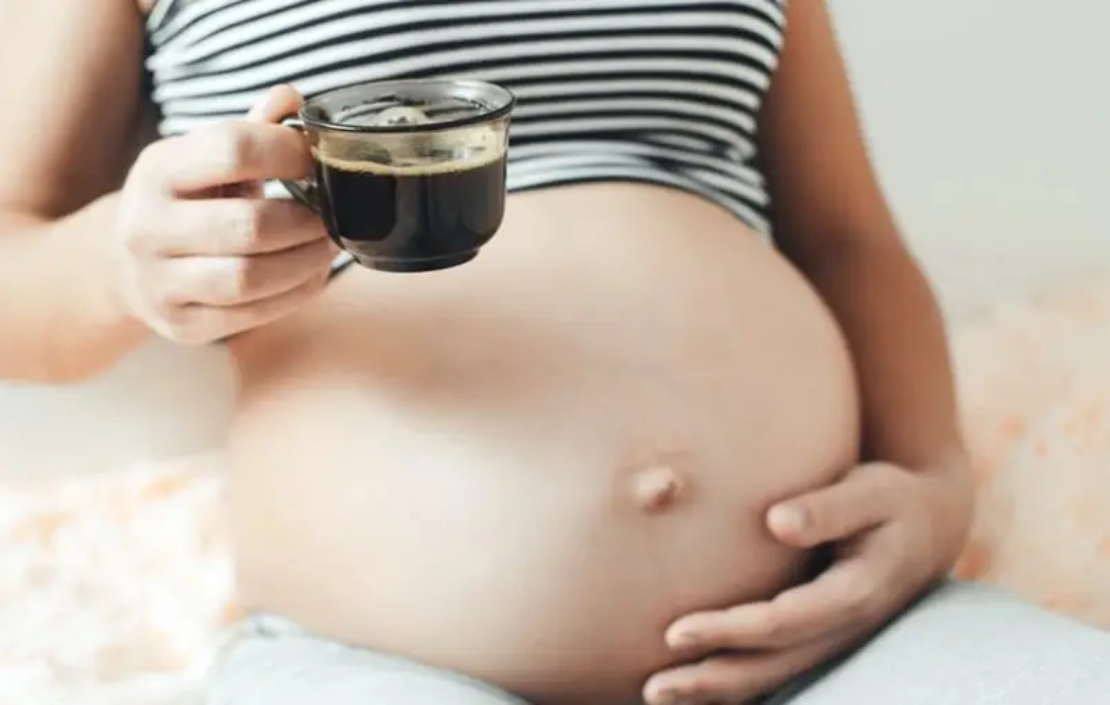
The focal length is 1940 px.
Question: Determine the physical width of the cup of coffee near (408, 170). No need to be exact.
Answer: 8 cm

